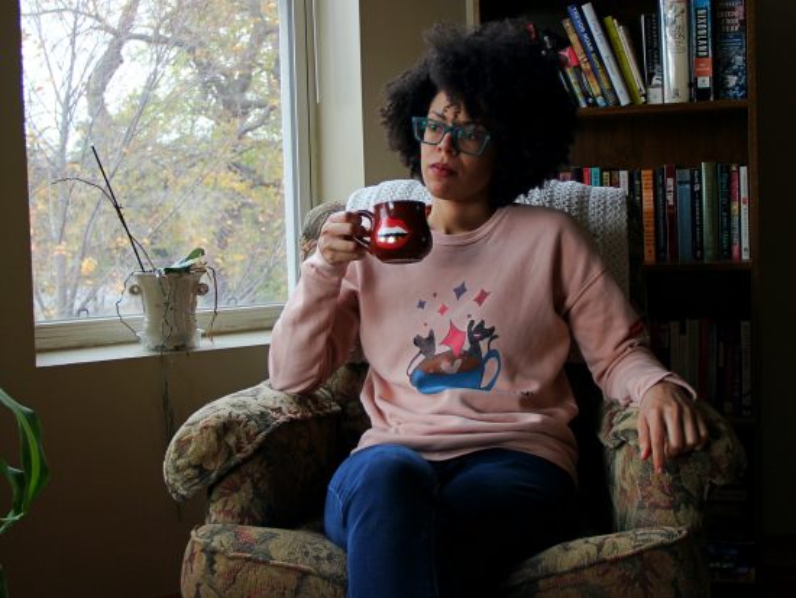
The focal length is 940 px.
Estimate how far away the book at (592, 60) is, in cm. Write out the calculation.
Edge pixels: (572, 5), (612, 106)
True span ≈ 25.7 cm
Span in pixels = √((612 - 572)² + (106 - 5)²) = 109 px
Distance = focal length × true span / span in pixels = 940 × 25.7 / 109 = 221.6 cm
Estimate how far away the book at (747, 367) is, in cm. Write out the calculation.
Edge pixels: (745, 320), (747, 415)
True span ≈ 22.6 cm
Span in pixels = √((747 - 745)² + (415 - 320)²) = 95 px
Distance = focal length × true span / span in pixels = 940 × 22.6 / 95 = 223.6 cm
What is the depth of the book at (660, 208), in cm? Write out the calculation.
Edge pixels: (659, 167), (662, 261)
True span ≈ 22.6 cm
Span in pixels = √((662 - 659)² + (261 - 167)²) = 94 px
Distance = focal length × true span / span in pixels = 940 × 22.6 / 94 = 226.0 cm
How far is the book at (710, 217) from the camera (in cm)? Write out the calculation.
Edge pixels: (708, 161), (711, 261)
True span ≈ 23.4 cm
Span in pixels = √((711 - 708)² + (261 - 161)²) = 100 px
Distance = focal length × true span / span in pixels = 940 × 23.4 / 100 = 220.0 cm
